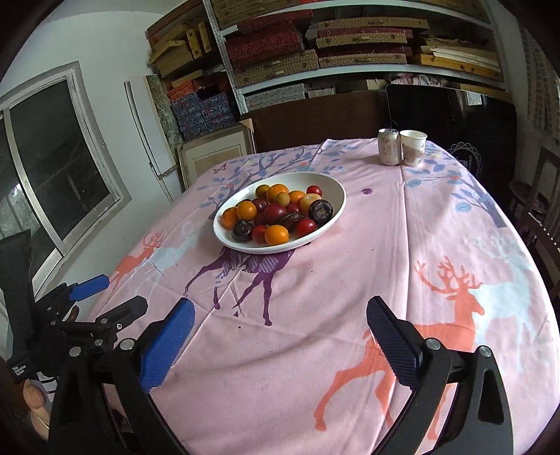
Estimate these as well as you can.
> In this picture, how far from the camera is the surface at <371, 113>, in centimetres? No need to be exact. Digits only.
102
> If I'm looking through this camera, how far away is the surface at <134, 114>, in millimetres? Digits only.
1074
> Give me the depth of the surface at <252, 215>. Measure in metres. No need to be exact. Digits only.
0.38
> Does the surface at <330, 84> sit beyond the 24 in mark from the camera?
yes
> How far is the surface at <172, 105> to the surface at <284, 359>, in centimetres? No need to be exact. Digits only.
187
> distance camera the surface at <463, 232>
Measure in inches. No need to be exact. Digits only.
10
